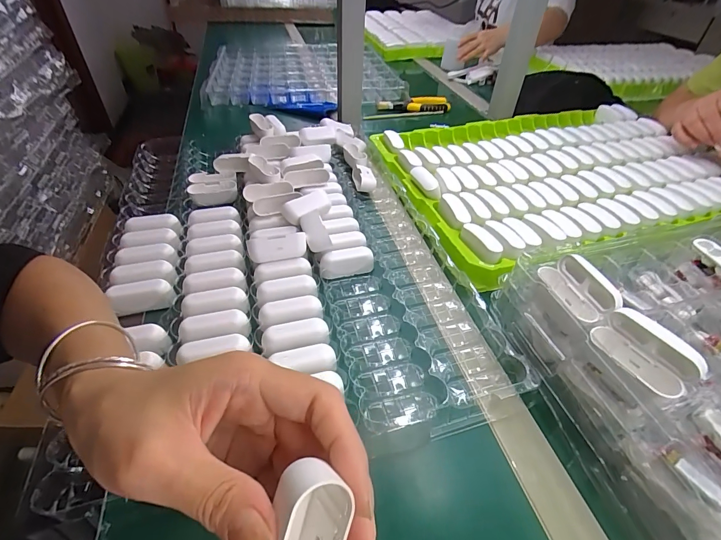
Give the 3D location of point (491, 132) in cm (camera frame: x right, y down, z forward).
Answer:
(25.5, -26.7, 72.1)

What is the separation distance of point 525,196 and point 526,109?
1.137 feet

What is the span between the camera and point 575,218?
48.7cm

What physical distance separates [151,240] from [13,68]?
26.82 inches

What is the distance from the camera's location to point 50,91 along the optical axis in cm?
85.7

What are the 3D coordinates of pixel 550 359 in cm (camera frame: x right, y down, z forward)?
(18.5, 8.7, 35.9)

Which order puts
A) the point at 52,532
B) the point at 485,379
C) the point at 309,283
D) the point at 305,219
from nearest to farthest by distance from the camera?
the point at 52,532, the point at 485,379, the point at 309,283, the point at 305,219

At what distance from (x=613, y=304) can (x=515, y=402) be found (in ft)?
0.382

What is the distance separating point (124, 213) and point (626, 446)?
0.583 metres

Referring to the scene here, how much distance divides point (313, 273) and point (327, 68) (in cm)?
78.0

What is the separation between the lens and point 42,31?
89.0 centimetres

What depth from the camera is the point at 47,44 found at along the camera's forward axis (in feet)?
2.925

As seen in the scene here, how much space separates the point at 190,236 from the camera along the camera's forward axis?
451mm

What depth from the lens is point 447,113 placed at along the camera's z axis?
83.2cm

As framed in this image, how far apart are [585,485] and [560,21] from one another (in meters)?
1.220

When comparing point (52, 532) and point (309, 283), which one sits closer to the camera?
point (52, 532)

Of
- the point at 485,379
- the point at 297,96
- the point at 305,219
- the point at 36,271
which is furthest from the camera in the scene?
the point at 297,96

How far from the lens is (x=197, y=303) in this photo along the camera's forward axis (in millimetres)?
374

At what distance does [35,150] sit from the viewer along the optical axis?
2.645 ft

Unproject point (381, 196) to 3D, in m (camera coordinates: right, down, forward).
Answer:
(0.032, -0.114, 0.572)

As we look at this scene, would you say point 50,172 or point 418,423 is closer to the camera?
point 418,423

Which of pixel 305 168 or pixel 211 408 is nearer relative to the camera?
pixel 211 408

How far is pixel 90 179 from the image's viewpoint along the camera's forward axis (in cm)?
105.6
